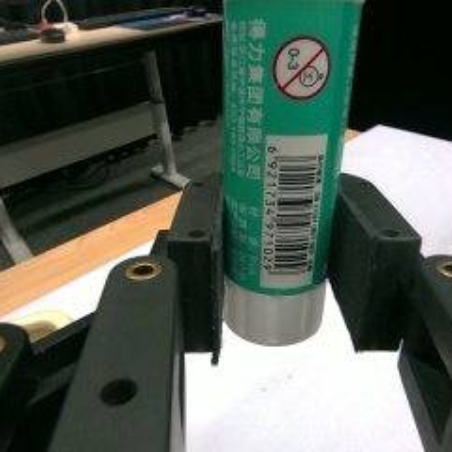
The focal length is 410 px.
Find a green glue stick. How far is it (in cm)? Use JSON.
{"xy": [275, 142], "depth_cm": 8.0}
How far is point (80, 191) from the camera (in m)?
1.969
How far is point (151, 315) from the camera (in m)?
0.062
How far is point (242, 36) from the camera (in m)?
0.075
